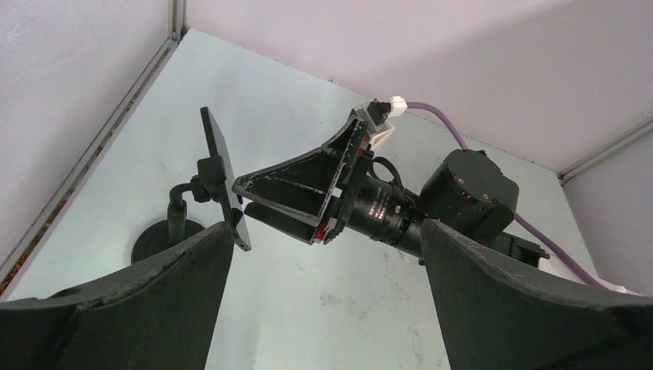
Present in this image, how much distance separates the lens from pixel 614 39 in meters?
0.706

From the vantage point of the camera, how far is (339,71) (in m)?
0.818

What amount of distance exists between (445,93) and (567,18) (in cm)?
28.0

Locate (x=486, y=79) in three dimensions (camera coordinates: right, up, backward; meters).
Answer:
(0.384, 0.259, -0.804)

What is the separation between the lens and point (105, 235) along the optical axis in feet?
1.501

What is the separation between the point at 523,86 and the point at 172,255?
3.033 ft

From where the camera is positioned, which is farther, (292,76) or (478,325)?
(292,76)

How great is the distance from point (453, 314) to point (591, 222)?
109.8cm

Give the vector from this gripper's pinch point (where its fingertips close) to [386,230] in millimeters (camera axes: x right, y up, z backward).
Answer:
(57, -24, -160)

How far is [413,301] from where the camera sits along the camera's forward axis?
58.3 centimetres

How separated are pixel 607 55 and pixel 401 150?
19.66 inches

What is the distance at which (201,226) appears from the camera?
1.662ft

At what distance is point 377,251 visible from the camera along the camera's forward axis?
2.008ft

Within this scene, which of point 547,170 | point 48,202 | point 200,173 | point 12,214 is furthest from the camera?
point 547,170

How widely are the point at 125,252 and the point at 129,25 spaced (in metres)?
0.389

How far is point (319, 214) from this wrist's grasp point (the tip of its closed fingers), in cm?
11.2

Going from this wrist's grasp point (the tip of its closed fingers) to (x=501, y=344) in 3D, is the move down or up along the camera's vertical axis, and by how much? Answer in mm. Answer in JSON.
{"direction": "down", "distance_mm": 21}

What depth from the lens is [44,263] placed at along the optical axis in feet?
1.359

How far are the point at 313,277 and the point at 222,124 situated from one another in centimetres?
33.6

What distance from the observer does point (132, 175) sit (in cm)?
51.8

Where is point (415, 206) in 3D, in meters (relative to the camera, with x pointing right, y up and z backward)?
(0.080, -0.019, -0.305)

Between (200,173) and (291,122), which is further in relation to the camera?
(291,122)

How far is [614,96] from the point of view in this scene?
81.2cm

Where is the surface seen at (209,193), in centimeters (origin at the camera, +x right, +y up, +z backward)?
(-11.4, -0.7, -31.6)

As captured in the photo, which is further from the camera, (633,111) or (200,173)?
(633,111)

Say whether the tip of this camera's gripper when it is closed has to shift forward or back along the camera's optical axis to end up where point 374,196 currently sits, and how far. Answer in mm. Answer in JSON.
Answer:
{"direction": "forward", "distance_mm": 158}

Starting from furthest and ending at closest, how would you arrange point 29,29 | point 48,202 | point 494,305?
1. point 48,202
2. point 29,29
3. point 494,305
